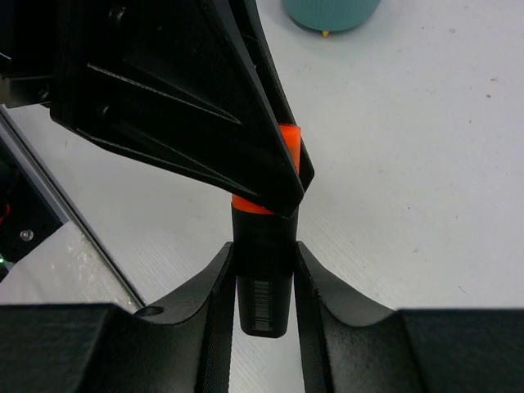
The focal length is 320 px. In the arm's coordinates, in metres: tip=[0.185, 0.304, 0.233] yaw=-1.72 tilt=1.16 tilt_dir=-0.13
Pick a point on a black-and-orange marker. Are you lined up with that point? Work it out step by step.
Black-and-orange marker: at (264, 279)
Spot straight below the gripper: (265, 240)
Offset right in the picture ≈ 0.000 m
Offset up in the picture ≈ -0.018 m
Picture right, in the arm's axes = (cos(yaw), sin(yaw)) = (cos(-1.72), sin(-1.72)) = (-0.149, -0.989)
Picture up, in the arm's axes = (-sin(yaw), cos(yaw)) = (0.989, -0.149)
Move = offset right · picture right + offset up · picture up = 0.000 · (-0.149, -0.989) + (-0.018) · (0.989, -0.149) = (-0.018, 0.003) m
Goal = tip + move = (0.185, 0.304) + (-0.018, 0.003) = (0.167, 0.307) m
Length of the move = √((-0.018)² + 0.003²) = 0.018 m
Lined up (within 0.02 m)? 0.018 < 0.02, so yes
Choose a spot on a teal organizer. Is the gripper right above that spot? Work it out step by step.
Teal organizer: at (332, 12)
Spot straight below the gripper: (265, 240)
Offset right in the picture ≈ 0.072 m
Offset up in the picture ≈ 0.312 m
Picture right, in the arm's axes = (cos(yaw), sin(yaw)) = (cos(-1.72), sin(-1.72)) = (-0.149, -0.989)
Picture up, in the arm's axes = (-sin(yaw), cos(yaw)) = (0.989, -0.149)
Move = offset right · picture right + offset up · picture up = 0.072 · (-0.149, -0.989) + 0.312 · (0.989, -0.149) = (0.298, -0.118) m
Goal = tip + move = (0.185, 0.304) + (0.298, -0.118) = (0.483, 0.186) m
Length of the move = √(0.298² + (-0.118)²) = 0.321 m
Lined up (within 0.02 m)? 0.321 ≥ 0.02, so no
